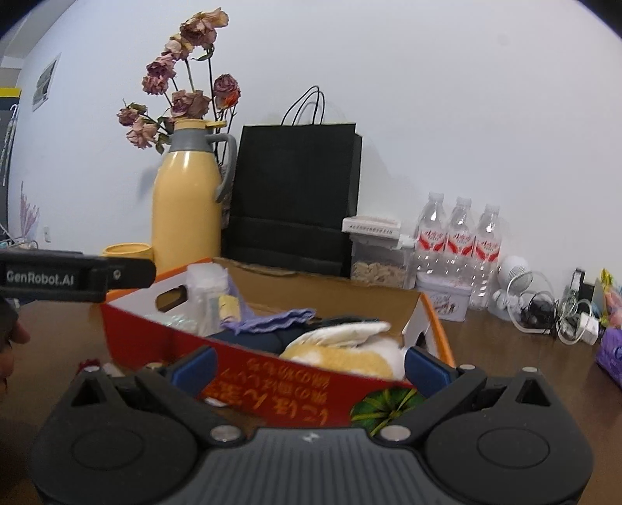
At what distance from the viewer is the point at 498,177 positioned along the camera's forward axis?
50.4 cm

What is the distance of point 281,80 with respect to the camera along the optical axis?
58.8cm

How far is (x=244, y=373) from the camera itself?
0.656ft

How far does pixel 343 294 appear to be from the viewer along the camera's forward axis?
0.403 m

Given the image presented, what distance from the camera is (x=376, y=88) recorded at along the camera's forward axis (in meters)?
0.535

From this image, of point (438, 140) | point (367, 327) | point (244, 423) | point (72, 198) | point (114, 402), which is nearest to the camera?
point (114, 402)

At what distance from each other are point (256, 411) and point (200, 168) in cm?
41.6

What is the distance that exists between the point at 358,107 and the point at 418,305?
463 mm

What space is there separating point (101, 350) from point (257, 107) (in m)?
0.636

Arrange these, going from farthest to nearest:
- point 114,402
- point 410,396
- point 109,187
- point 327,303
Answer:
point 109,187 > point 327,303 > point 410,396 > point 114,402

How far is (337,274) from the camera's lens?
0.536 metres

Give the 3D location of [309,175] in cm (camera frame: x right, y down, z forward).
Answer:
(-0.4, -19.7, 52.0)

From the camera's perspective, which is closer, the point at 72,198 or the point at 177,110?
the point at 177,110

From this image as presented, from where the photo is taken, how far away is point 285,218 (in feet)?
1.818

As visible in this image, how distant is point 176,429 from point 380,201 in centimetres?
60.8

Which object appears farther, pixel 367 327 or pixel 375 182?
pixel 375 182

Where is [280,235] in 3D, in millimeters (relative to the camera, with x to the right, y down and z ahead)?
(-62, -86, 562)

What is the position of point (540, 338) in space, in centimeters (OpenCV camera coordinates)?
(43.4, 11.1, 41.5)

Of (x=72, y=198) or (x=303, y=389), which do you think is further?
(x=72, y=198)

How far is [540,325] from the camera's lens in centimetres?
45.5

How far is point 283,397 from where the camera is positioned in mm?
198

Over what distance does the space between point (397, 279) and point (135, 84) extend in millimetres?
1087

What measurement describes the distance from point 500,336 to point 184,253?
57.2 cm
